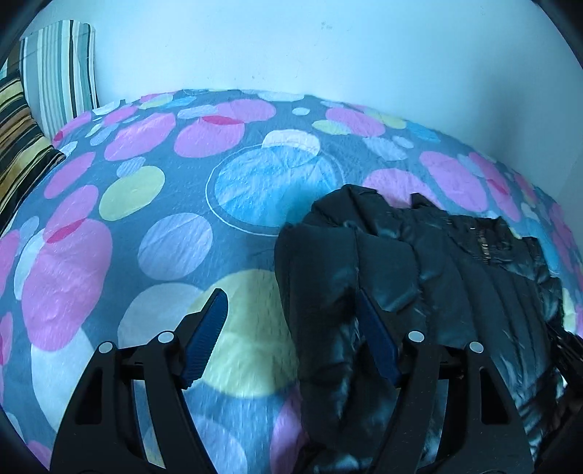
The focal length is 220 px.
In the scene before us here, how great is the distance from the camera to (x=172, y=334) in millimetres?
71

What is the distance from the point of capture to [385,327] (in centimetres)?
7.9

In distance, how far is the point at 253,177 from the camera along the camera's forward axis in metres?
0.257

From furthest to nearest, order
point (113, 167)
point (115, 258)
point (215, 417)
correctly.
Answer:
1. point (113, 167)
2. point (115, 258)
3. point (215, 417)

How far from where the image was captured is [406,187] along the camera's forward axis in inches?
10.79

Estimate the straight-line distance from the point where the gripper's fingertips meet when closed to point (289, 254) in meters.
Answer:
0.030

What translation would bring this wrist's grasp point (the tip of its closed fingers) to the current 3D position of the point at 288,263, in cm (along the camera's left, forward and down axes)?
(0.2, 1.8, -1.7)

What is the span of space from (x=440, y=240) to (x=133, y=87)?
846 millimetres

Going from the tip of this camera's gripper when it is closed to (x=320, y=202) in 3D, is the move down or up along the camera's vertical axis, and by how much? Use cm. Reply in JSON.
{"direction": "up", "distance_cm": 6.5}

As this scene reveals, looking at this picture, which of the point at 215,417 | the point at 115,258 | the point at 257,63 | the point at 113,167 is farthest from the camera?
the point at 257,63

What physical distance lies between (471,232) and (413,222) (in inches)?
4.19

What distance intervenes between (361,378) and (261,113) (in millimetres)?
418

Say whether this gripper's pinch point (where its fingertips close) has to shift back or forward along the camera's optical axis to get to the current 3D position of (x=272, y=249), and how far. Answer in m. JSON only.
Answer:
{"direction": "forward", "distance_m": 0.069}

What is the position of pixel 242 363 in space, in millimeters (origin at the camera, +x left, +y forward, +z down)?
(34, 136, 88)

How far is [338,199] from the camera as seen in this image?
0.633ft

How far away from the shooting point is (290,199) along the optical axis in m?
0.240

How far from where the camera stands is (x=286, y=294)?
0.145 metres

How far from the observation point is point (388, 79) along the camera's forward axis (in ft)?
1.304

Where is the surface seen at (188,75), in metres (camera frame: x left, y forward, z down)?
(0.280, 0.446, -0.438)

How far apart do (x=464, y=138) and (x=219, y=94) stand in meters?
0.654

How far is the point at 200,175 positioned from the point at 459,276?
0.301 metres

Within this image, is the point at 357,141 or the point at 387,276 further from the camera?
the point at 357,141

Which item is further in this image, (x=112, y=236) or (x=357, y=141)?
(x=357, y=141)

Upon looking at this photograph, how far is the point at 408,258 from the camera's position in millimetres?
152

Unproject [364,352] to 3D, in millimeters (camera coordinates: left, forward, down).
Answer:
(-39, 105, 62)

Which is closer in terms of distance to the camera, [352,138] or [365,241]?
[365,241]

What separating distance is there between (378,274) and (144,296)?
182 mm
